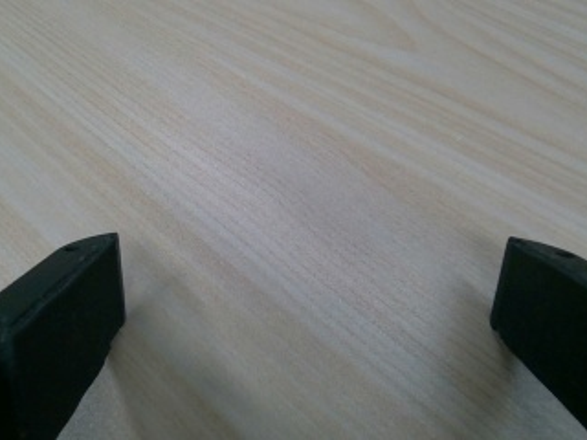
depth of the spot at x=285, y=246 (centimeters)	11
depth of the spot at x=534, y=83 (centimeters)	14
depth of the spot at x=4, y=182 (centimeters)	11
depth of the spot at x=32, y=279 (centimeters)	6
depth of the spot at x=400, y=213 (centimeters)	12
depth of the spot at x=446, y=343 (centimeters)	10
